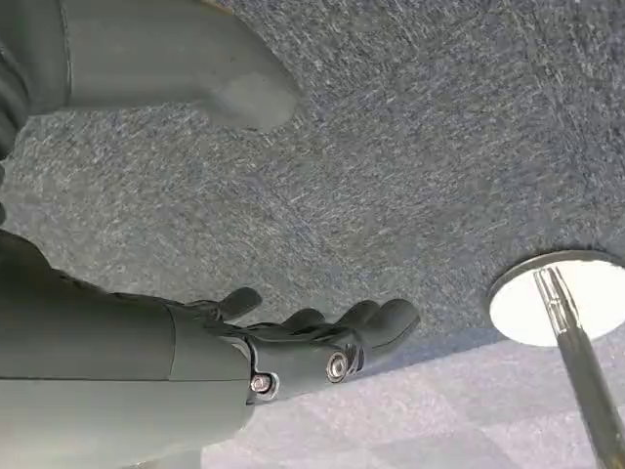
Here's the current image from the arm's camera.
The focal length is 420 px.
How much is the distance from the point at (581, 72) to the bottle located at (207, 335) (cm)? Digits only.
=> not visible
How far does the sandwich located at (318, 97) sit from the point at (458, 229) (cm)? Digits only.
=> not in frame
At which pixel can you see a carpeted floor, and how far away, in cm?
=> (474, 128), 65.3 centimetres
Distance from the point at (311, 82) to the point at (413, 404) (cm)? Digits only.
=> 90.8
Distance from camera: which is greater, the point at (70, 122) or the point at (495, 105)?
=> point at (70, 122)
